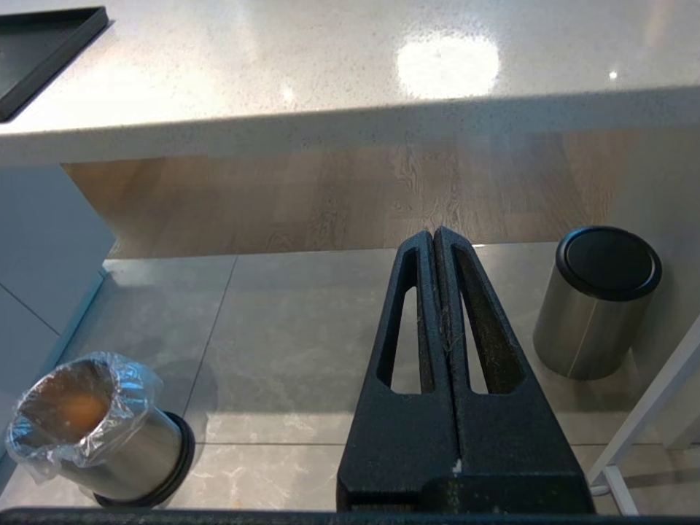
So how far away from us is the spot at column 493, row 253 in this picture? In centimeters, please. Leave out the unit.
131.8
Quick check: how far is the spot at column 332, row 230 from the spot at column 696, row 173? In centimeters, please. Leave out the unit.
98.1
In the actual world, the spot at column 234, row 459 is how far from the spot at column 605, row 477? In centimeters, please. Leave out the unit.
77.0
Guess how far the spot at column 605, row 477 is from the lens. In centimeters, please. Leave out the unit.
81.6
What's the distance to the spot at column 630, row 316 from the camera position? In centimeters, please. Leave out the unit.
87.6
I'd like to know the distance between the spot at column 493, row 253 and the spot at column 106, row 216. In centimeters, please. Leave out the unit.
131.2
